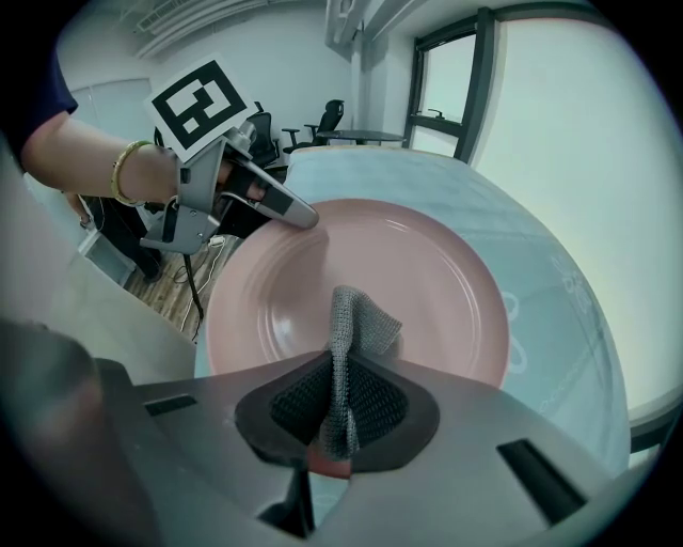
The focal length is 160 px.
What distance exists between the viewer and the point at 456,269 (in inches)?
6.16

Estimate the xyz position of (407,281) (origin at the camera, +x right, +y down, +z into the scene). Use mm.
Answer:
(71, 12, 166)

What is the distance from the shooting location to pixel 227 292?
0.391 feet

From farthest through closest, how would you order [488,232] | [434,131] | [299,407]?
[434,131]
[488,232]
[299,407]

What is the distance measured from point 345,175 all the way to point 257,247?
286mm

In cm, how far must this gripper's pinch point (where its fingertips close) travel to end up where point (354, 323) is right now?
2.5

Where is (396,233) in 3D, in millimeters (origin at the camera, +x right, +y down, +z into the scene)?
(72, -48, 199)

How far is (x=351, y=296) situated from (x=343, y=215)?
0.415ft

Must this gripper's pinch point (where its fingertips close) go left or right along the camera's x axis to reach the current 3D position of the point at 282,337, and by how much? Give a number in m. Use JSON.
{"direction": "left", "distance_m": 0.042}

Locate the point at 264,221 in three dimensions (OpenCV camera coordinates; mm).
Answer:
(-89, -57, 172)

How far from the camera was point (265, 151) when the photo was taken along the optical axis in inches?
71.94

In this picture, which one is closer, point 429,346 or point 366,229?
point 429,346

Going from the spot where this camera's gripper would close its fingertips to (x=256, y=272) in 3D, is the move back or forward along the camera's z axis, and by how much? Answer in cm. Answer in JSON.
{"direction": "forward", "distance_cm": 3.8}

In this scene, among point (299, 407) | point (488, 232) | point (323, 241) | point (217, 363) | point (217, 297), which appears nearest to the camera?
point (299, 407)

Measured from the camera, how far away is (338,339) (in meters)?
0.11

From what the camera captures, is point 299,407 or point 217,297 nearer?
point 299,407

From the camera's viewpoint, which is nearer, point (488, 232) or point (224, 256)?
point (488, 232)

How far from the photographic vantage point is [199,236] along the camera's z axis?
11.8 centimetres

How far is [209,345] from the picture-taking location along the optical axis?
0.290 feet

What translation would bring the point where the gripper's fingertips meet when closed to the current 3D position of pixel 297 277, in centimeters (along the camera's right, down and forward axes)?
(-3.7, -4.6, 5.4)

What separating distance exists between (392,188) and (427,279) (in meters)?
0.22

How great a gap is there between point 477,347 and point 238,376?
0.560 ft

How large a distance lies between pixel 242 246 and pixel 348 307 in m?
0.11

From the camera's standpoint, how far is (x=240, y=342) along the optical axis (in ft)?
0.35

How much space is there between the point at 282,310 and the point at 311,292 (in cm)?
3.2

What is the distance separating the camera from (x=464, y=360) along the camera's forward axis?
4.07 inches

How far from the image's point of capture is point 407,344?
0.420ft
